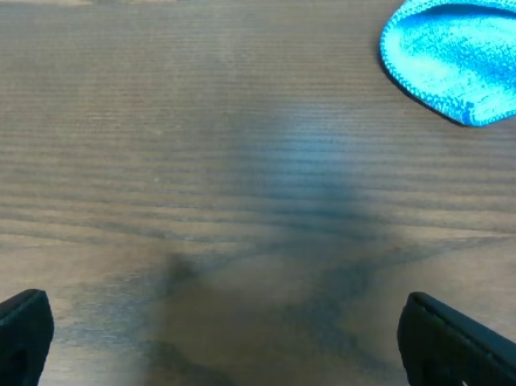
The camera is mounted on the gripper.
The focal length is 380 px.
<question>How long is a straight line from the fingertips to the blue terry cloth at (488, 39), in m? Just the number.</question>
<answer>0.216</answer>
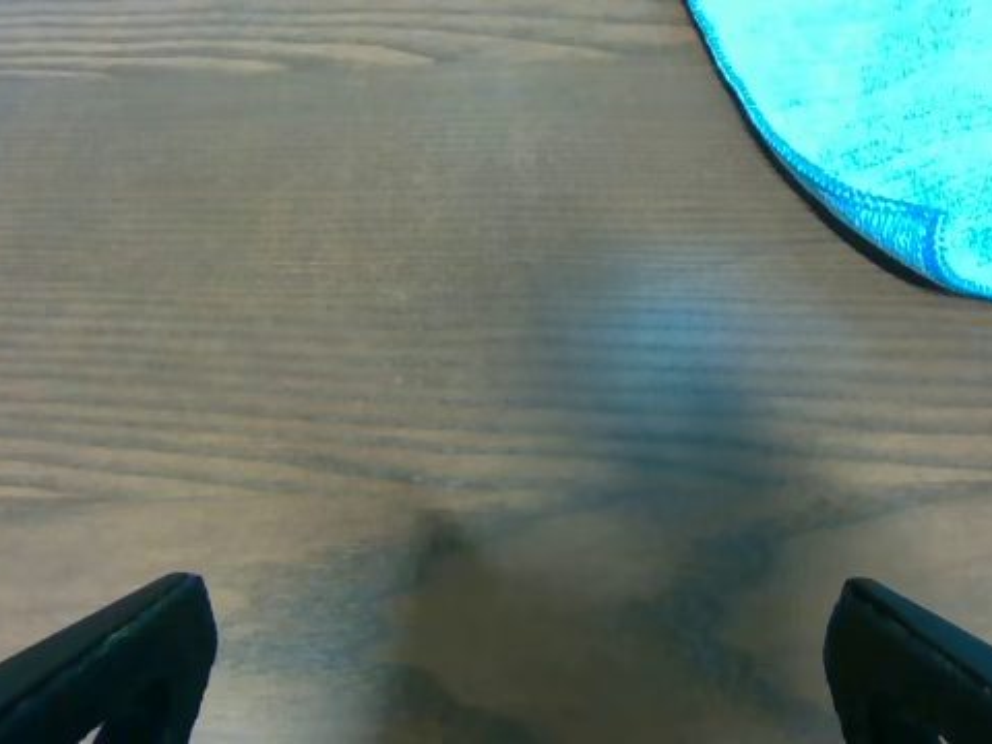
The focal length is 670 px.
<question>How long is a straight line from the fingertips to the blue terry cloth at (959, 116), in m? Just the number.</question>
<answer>0.241</answer>
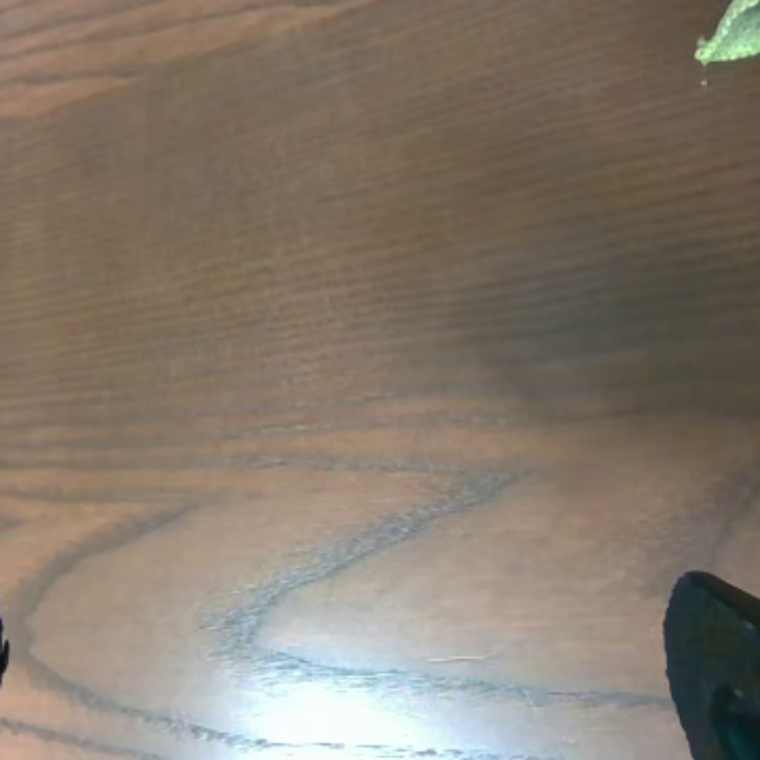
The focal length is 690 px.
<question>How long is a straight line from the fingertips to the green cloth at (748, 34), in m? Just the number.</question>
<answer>0.215</answer>
